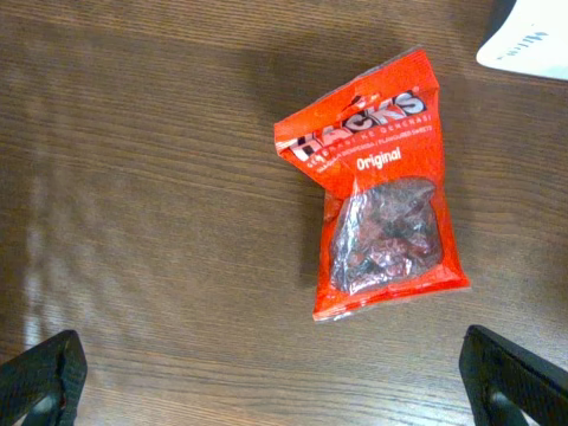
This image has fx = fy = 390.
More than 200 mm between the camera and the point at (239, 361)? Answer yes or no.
Yes.
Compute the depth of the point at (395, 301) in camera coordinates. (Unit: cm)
28.9 cm, roughly.
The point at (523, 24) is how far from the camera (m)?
Close to 0.212 m.
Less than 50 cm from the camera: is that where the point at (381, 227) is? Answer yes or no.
Yes.
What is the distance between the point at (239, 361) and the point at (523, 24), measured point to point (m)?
It's about 0.290 m.
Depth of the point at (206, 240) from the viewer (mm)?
It's 291 mm away.
